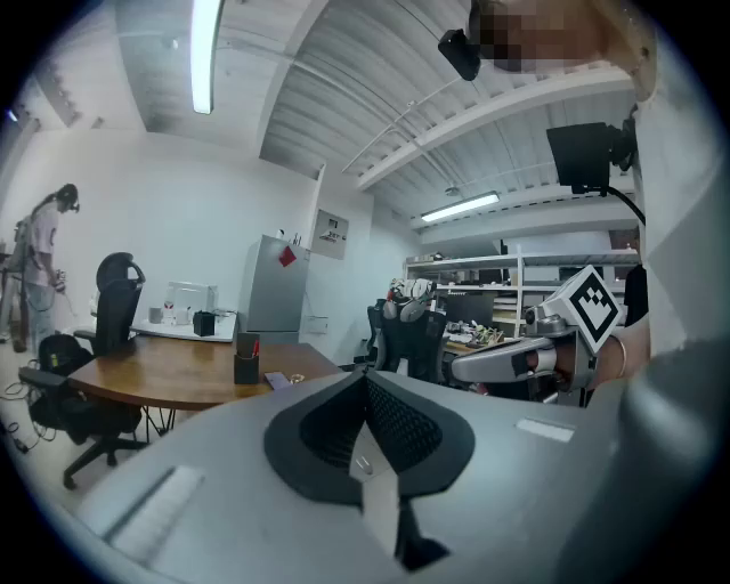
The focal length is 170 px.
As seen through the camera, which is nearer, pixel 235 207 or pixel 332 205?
pixel 235 207

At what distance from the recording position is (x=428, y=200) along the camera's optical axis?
2.852 meters

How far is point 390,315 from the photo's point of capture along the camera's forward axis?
1153 mm

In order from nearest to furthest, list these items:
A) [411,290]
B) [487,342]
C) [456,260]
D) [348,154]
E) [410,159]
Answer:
[411,290], [487,342], [410,159], [348,154], [456,260]

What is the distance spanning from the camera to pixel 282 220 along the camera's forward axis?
6.576 feet

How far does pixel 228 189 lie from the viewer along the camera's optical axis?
1.552m

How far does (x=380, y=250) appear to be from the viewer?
3055 millimetres

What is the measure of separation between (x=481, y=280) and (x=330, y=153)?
3.322 m

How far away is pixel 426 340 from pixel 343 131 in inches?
94.64

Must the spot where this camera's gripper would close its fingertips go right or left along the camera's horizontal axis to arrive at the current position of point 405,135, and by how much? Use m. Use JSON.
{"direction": "right", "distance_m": 0.397}

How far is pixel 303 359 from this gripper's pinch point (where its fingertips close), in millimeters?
819

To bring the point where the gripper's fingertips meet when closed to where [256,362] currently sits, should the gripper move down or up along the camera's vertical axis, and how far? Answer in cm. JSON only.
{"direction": "down", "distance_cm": 19.7}

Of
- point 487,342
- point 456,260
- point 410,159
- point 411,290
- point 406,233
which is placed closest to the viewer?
point 411,290

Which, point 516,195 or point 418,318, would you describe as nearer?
point 418,318

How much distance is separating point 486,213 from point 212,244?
14.214ft

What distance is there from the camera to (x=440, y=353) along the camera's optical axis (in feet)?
3.910

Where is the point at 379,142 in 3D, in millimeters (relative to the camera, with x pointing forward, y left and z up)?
(1758, -170, 1840)

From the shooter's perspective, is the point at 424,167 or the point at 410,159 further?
the point at 424,167

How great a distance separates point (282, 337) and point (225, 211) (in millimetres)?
1585

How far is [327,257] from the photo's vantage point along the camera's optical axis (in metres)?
2.248

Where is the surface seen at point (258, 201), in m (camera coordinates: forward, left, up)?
(1.797, 1.330, 1.091)

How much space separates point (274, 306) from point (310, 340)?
2.723 ft

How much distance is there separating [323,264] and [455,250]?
3217mm

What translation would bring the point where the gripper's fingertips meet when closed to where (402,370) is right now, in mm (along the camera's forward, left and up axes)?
(1111, -269, -564)

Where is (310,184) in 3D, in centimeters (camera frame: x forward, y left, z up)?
(222.0, 79.9, 153.3)

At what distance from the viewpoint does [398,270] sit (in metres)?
3.369

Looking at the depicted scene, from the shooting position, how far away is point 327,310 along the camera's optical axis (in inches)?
89.46
